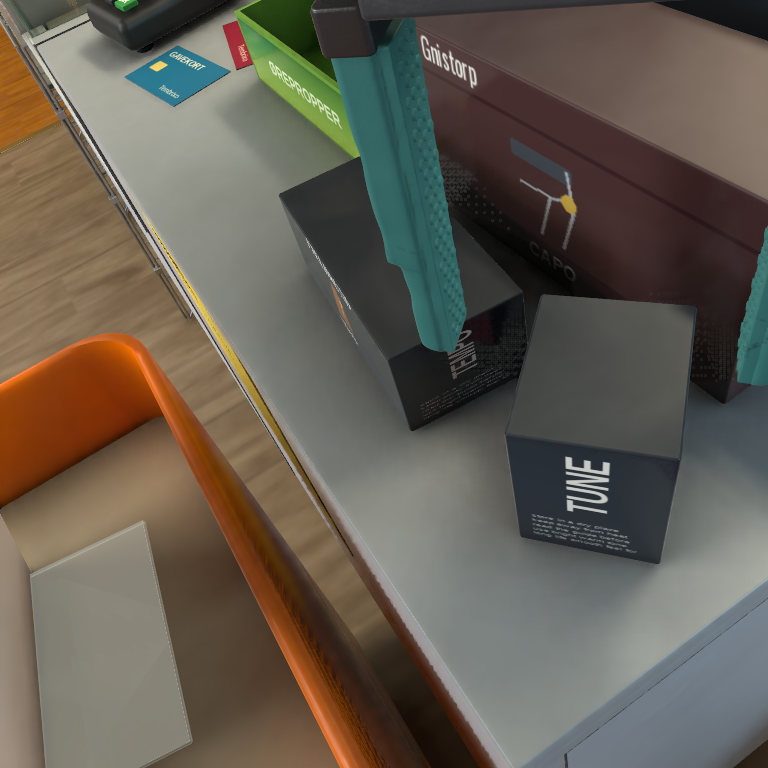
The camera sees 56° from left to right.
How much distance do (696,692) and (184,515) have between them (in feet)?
1.465

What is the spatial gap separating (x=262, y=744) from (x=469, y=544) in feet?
1.047

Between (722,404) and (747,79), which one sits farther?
(722,404)

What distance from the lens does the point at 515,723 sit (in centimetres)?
23.1

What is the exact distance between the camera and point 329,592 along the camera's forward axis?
1.330 metres

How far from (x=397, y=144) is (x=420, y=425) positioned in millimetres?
158

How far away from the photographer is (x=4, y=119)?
2.873m

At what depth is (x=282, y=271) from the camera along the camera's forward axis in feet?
1.292

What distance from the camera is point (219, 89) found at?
0.540 m

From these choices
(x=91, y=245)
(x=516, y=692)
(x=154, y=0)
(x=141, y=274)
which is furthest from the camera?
(x=91, y=245)

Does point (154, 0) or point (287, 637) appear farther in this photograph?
point (154, 0)

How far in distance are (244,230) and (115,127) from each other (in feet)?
0.635

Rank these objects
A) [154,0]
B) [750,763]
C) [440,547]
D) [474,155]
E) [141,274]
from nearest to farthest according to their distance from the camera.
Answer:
[440,547]
[474,155]
[154,0]
[750,763]
[141,274]

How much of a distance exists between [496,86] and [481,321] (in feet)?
0.327

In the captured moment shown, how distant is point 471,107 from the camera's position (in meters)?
0.321

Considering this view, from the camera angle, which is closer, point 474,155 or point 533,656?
point 533,656

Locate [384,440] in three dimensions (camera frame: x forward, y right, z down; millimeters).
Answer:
(310, 0, 24)

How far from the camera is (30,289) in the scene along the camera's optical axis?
212.1cm

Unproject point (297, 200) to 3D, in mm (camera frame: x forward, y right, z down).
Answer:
(346, -42, -89)

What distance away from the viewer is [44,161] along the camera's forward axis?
258.6 cm

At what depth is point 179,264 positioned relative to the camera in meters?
0.420

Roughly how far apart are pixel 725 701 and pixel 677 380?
271 millimetres

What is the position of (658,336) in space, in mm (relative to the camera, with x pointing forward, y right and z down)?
(226, 86, -15)
